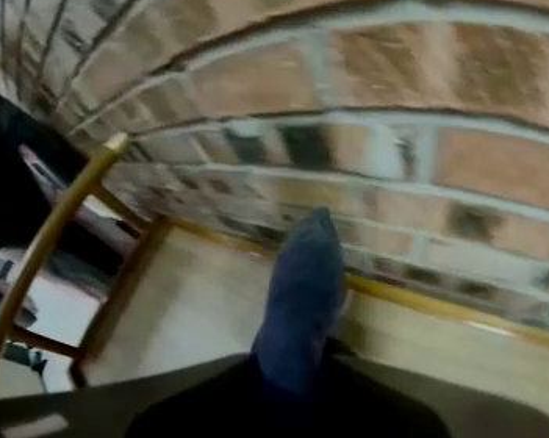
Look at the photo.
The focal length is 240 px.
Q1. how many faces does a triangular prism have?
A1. a triangular prism has five faces.

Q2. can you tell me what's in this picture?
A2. a soft-looking dark blue object sits in front of the gripper, over a pale surface with a wooden edge next to a brick wall, with a wooden frame off to the left.

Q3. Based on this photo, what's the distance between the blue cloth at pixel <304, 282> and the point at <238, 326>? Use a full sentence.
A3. The estimated distance from the point at <238, 326> to the blue cloth at pixel <304, 282> is 149 mm.

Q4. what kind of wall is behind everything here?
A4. a brick wall

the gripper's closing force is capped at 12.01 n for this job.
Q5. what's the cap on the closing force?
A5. the closing force is capped at 12.01 n.

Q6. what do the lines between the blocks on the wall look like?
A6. pale, greyish mortar lines

